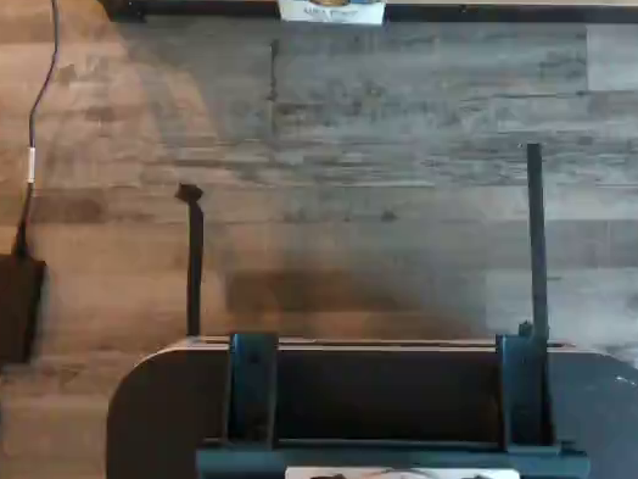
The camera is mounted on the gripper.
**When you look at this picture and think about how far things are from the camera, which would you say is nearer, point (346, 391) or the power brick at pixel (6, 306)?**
point (346, 391)

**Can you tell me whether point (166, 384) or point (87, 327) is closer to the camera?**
point (166, 384)

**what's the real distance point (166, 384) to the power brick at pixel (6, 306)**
18.0 in

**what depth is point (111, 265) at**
39.9 in

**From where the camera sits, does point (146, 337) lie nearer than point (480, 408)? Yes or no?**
no

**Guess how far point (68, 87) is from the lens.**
40.2 in

